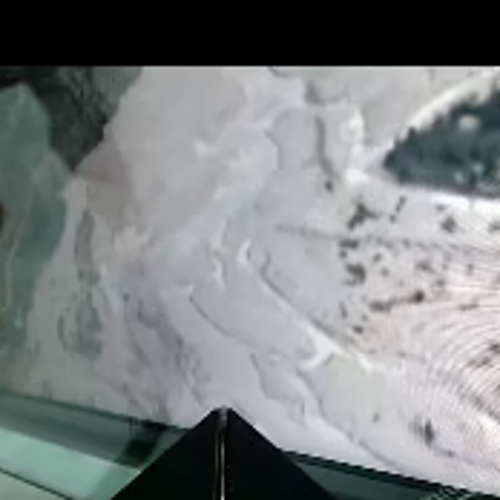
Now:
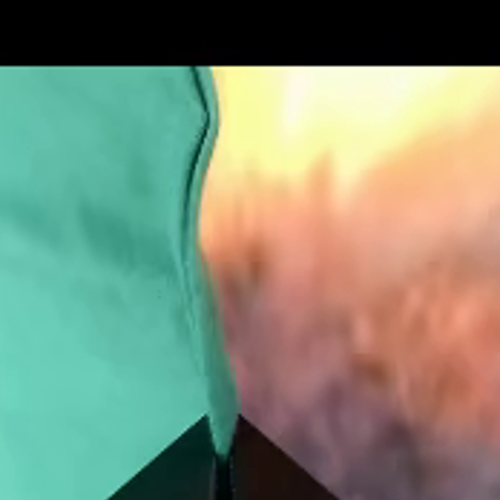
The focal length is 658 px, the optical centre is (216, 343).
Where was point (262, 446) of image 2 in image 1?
on the gripper
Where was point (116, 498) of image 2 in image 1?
on the gripper
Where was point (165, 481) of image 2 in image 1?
on the gripper
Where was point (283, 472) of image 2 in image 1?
on the gripper
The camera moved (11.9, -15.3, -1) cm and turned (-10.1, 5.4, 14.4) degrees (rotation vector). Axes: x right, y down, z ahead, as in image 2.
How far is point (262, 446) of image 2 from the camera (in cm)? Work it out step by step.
Match in image 1: it moves with the camera, so can't triangulate
Estimated depth ≈ 14.3 cm
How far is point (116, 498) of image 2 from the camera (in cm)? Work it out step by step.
Match in image 1: it moves with the camera, so can't triangulate
Estimated depth ≈ 11.5 cm
